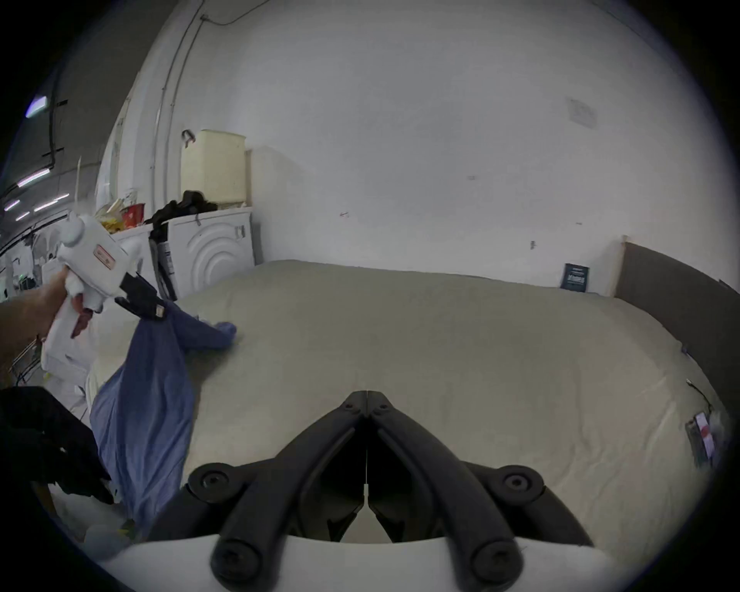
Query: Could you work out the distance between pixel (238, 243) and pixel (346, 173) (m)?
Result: 0.748 meters.
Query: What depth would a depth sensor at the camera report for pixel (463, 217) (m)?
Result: 0.935 meters.
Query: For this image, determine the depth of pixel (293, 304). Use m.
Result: 0.692 meters.
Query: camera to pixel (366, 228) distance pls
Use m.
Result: 1.103 meters.
